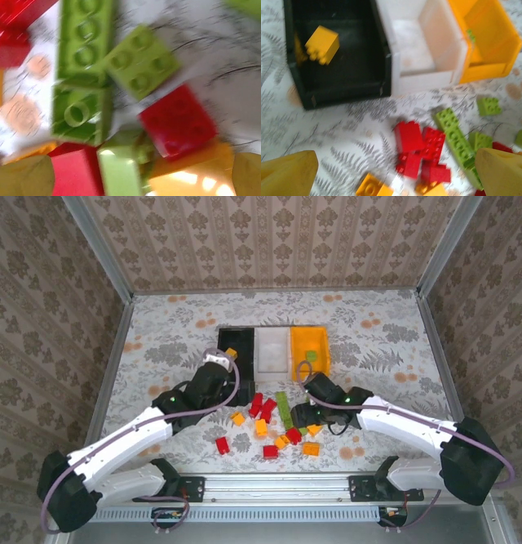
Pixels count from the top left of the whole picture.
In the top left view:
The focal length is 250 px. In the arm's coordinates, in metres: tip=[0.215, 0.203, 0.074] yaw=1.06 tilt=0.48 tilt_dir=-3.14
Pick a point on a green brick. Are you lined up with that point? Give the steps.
Green brick: at (122, 176)
Where the gripper would land: (161, 133)
Error right in the image ≈ -0.019 m
Error up in the image ≈ -0.021 m
Image right, in the arm's axes = (cos(yaw), sin(yaw)) = (cos(1.06), sin(1.06)) = (0.489, 0.872)
Image up, in the arm's axes = (-sin(yaw), cos(yaw)) = (-0.872, 0.489)
Move = error right * image right + error up * image up = -0.019 * (0.489, 0.872) + (-0.021) * (-0.872, 0.489) = (0.009, -0.027) m
Goal = tip + move = (0.215, 0.203) + (0.009, -0.027) = (0.224, 0.176) m
Distance to move = sqrt(0.009^2 + (-0.027)^2) = 0.028 m
Lined up (within 0.02 m)? 0.028 >= 0.02, so no
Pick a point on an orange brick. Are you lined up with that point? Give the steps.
Orange brick: at (196, 185)
Where the gripper would land: (161, 133)
Error right in the image ≈ 0.019 m
Error up in the image ≈ -0.023 m
Image right, in the arm's axes = (cos(yaw), sin(yaw)) = (cos(1.06), sin(1.06)) = (0.489, 0.872)
Image up, in the arm's axes = (-sin(yaw), cos(yaw)) = (-0.872, 0.489)
Move = error right * image right + error up * image up = 0.019 * (0.489, 0.872) + (-0.023) * (-0.872, 0.489) = (0.029, 0.005) m
Goal = tip + move = (0.215, 0.203) + (0.029, 0.005) = (0.244, 0.208) m
Distance to move = sqrt(0.029^2 + 0.005^2) = 0.029 m
Lined up (within 0.02 m)? 0.029 >= 0.02, so no
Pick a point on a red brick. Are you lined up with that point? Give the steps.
Red brick: at (176, 121)
Where the gripper would land: (161, 133)
Error right in the image ≈ 0.008 m
Error up in the image ≈ 0.007 m
Image right, in the arm's axes = (cos(yaw), sin(yaw)) = (cos(1.06), sin(1.06)) = (0.489, 0.872)
Image up, in the arm's axes = (-sin(yaw), cos(yaw)) = (-0.872, 0.489)
Move = error right * image right + error up * image up = 0.008 * (0.489, 0.872) + 0.007 * (-0.872, 0.489) = (-0.002, 0.010) m
Goal = tip + move = (0.215, 0.203) + (-0.002, 0.010) = (0.213, 0.213) m
Distance to move = sqrt((-0.002)^2 + 0.010^2) = 0.010 m
Lined up (within 0.02 m)? 0.010 < 0.02, so yes
